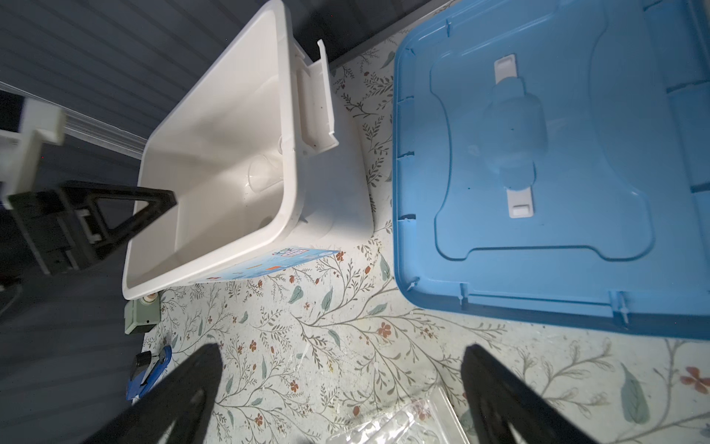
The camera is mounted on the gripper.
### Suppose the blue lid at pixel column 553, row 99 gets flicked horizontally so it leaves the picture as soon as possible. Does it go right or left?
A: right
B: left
A

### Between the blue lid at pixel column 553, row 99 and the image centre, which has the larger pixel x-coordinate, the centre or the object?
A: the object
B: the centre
A

